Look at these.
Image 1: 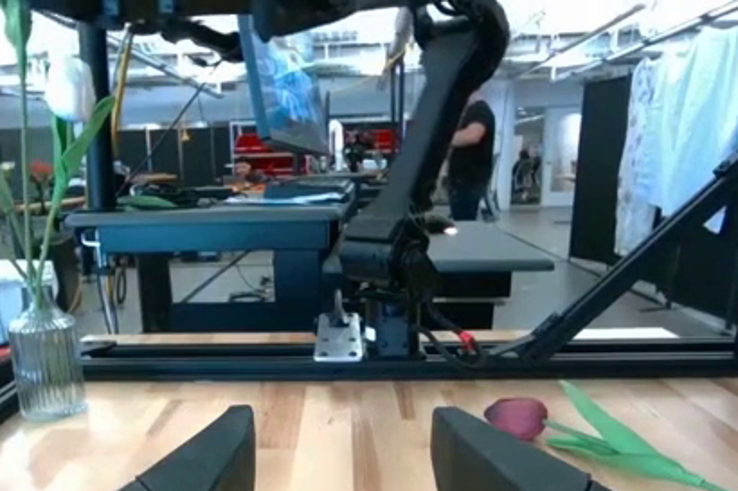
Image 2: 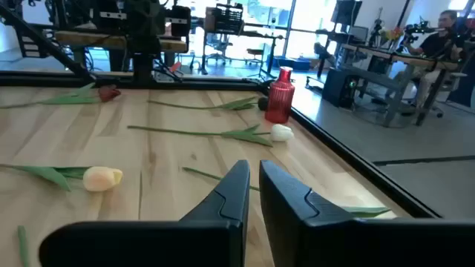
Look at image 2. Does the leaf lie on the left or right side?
left
